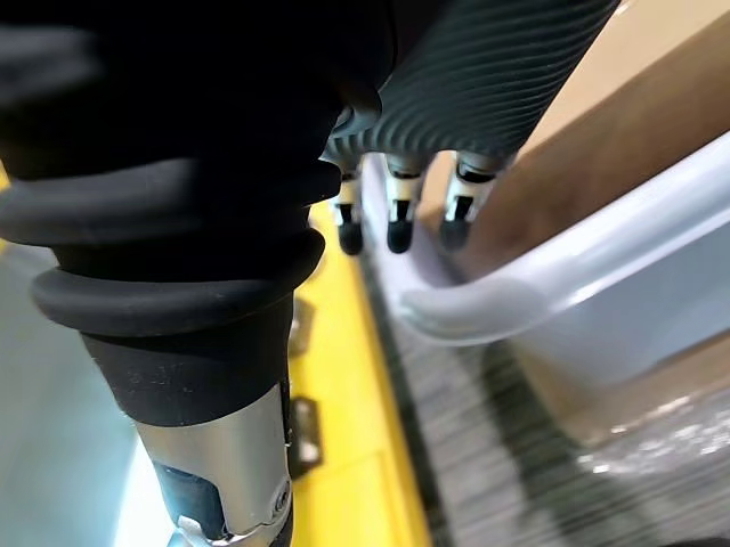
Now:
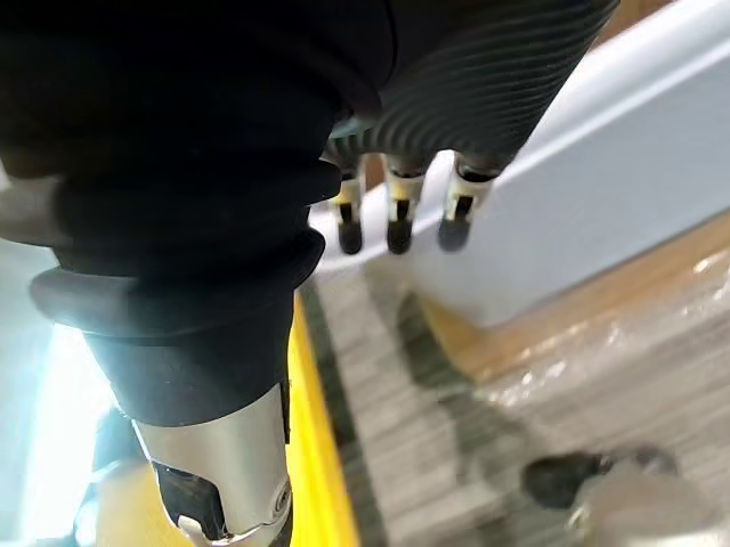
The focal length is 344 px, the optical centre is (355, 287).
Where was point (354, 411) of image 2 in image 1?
[436, 471]
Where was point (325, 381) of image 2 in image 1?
[403, 434]
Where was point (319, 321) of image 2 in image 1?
[394, 369]
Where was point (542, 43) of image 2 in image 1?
on the gripper
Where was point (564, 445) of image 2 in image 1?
[698, 528]
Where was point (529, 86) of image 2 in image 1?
on the gripper
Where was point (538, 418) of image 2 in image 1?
[663, 493]
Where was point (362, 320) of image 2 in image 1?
[440, 369]
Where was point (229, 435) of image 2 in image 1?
on the gripper
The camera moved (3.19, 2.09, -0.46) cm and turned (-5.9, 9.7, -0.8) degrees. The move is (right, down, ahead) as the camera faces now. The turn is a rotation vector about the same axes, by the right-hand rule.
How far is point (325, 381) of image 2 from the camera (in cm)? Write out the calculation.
Same point in image 1: (403, 434)
Lens distortion: small
Without the rotation = (403, 434) rotated by (5.9, -9.7, 0.8) degrees = (342, 393)
Shift in x = 342 − 325 = 17 px
Pixels from centre = 342 − 355 = -13 px
Depth = (focal length × move right − pixels from centre × move ahead) ÷ shift = (344 × 3.19 − (-13) × (-0.46)) ÷ 17 = (1097.36 − 5.98) ÷ 17 = 1091.38 ÷ 17 = 64.2 cm
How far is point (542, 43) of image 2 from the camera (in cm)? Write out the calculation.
Same point in image 1: it moves with the camera, so can't triangulate
Estimated depth ≈ 6.4 cm
